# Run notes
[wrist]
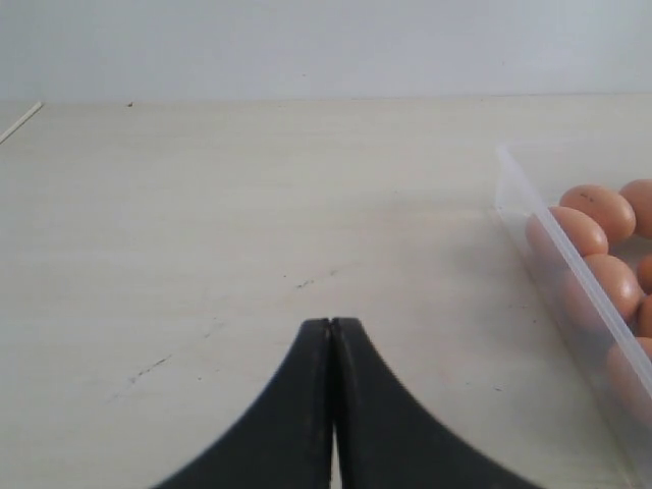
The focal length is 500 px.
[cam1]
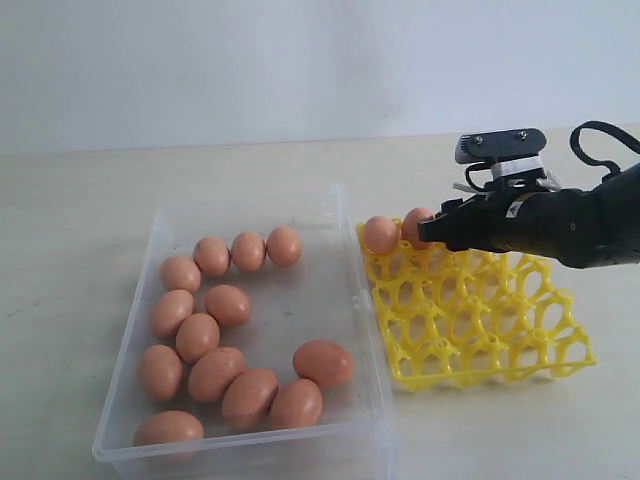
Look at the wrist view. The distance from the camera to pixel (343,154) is 21.2 in.
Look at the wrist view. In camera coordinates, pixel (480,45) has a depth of 24.9 in.
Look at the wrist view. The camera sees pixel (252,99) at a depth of 26.0 in.
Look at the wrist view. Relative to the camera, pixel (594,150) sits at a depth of 17.3 in.
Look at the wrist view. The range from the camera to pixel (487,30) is 24.5 in.
